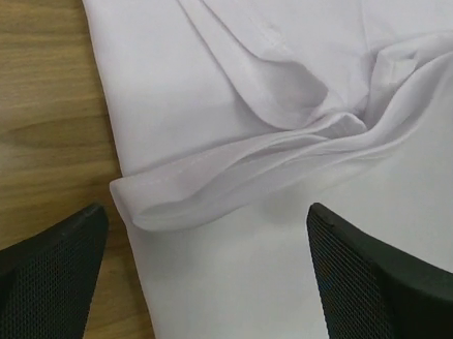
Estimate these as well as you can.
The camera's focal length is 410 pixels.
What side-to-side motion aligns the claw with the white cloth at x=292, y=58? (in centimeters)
Right: 4.3cm
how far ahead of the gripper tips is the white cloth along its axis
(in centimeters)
9.7cm
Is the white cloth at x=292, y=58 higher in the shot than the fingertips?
Yes
